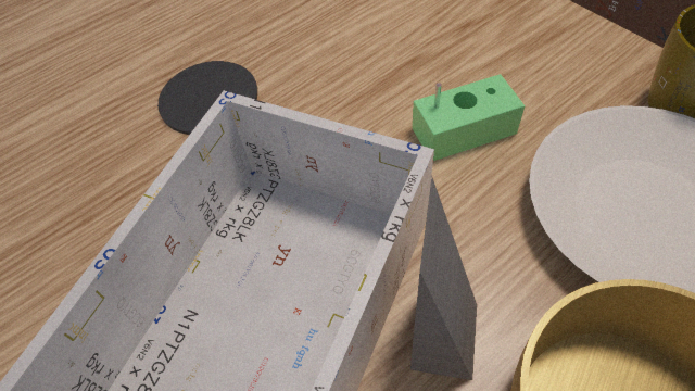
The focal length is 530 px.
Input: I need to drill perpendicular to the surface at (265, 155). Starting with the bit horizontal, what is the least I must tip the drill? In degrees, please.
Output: 0°
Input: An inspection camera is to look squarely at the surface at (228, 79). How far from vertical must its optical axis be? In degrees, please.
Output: 0°
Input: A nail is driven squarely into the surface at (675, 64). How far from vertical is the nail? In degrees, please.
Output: 88°
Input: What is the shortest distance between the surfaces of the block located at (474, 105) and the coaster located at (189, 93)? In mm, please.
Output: 142 mm
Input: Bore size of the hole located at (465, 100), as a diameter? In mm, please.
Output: 19 mm
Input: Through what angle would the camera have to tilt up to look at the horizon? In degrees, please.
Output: 55°
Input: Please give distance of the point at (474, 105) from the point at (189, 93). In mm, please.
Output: 253 mm
